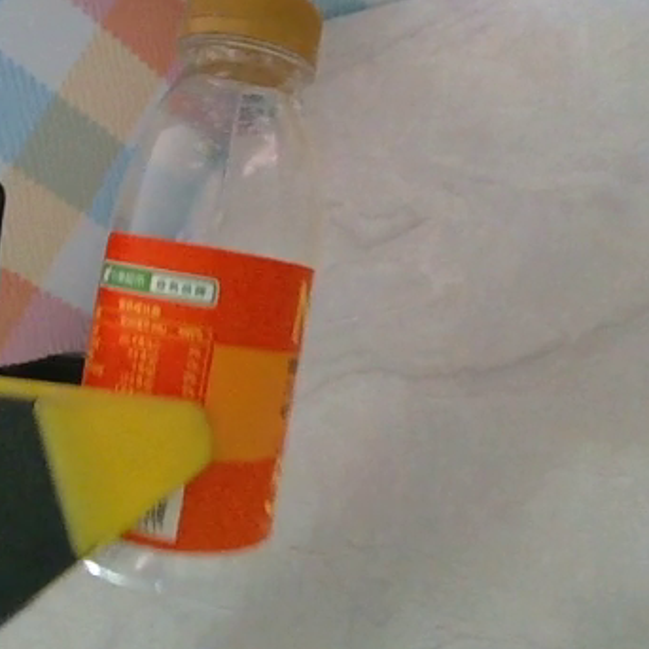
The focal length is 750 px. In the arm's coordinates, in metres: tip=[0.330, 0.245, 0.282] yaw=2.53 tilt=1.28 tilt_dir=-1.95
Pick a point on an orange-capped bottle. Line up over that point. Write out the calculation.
Orange-capped bottle: pixel (210, 301)
Spot straight below the gripper: right of the picture
Error right in the picture: about -0.048 m
Error up in the picture: about 0.080 m
Picture right, in the arm's axes = (cos(yaw), sin(yaw)) = (cos(2.53), sin(2.53)) = (-0.819, 0.574)
Picture up, in the arm's axes = (-sin(yaw), cos(yaw)) = (-0.574, -0.819)
Move = error right * picture right + error up * picture up = -0.048 * (-0.819, 0.574) + 0.080 * (-0.574, -0.819) = (-0.007, -0.093) m
Goal = tip + move = (0.330, 0.245) + (-0.007, -0.093) = (0.323, 0.152) m
Length of the move = sqrt((-0.007)^2 + (-0.093)^2) = 0.093 m
Lined up already (within 0.02 m)? 0.093 >= 0.02, so no
